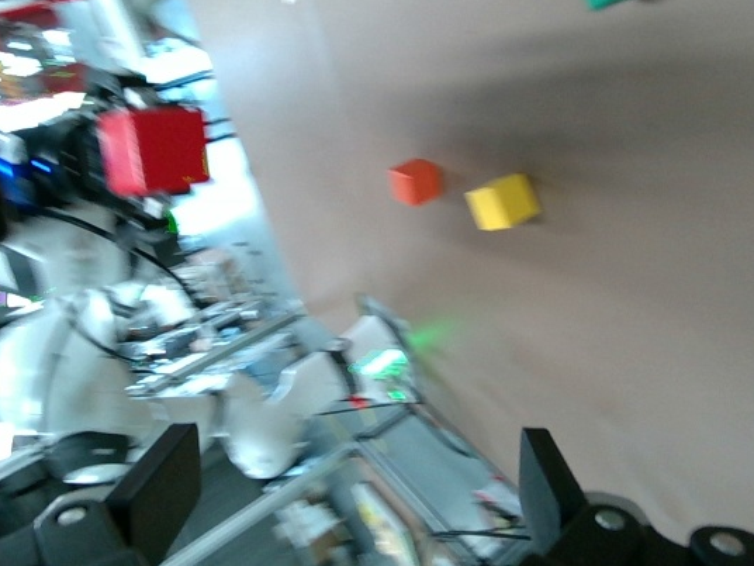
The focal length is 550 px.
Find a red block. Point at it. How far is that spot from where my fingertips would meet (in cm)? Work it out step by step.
Where the fingertips would meet: pixel (365, 440), depth ≈ 16.4 cm
Red block: pixel (152, 148), depth ≈ 28.3 cm
Forward = object depth - fingertip depth = 28.3 - 16.4 = 11.9 cm
Right of the fingertips ≈ -11.9 cm
Down from the fingertips ≈ -10.8 cm
Total distance = sqrt(forward^2 + right^2 + down^2) = sqrt(11.9^2 + (-11.9)^2 + (-10.8)^2) = 20.0 cm
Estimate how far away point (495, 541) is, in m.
1.118
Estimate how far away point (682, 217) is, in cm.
48.1
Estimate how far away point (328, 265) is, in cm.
140.1
